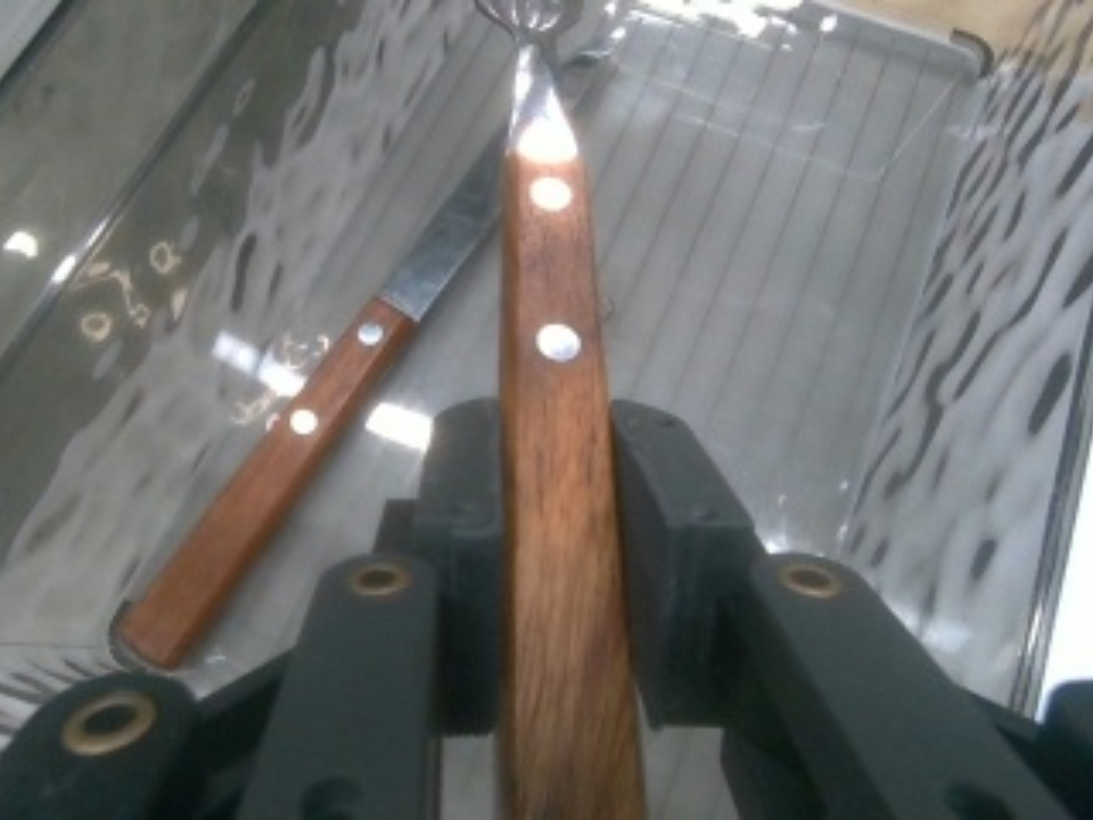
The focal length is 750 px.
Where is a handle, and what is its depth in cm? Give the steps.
Pixel: (169, 620)
Opposite edges: (140, 656), (403, 316)
Apparent size = √((403 - 140)² + (656 - 316)²) = 430 px
Actual size ≈ 9.8 cm
Depth = focal length × actual size / apparent size = 750 × 9.8 / 430 = 17.1 cm
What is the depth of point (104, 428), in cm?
14.2
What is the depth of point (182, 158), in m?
0.130
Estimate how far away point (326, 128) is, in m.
0.174
